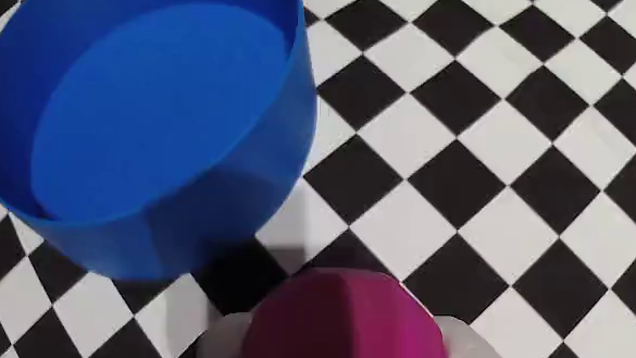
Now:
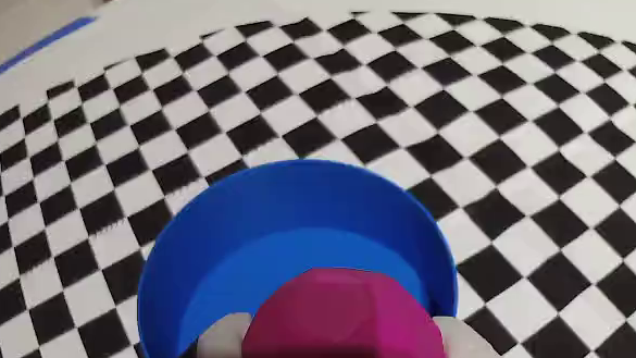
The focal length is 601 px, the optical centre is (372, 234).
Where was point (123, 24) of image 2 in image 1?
out of view
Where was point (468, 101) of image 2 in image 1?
out of view
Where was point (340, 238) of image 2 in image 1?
[197, 13]
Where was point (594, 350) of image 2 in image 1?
[505, 99]
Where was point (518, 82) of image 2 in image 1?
out of view
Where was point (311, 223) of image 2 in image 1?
[165, 4]
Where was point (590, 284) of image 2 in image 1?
[493, 28]
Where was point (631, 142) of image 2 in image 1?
out of view
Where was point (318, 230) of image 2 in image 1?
[173, 10]
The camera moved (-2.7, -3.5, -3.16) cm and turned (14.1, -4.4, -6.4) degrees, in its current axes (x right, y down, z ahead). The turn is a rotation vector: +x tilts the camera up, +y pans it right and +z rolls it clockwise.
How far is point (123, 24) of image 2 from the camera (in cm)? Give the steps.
Match in image 1: out of view, so can't triangulate
Estimated depth ≈ 33.9 cm
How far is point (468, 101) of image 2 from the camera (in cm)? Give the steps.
Match in image 1: out of view, so can't triangulate
Estimated depth ≈ 27.6 cm
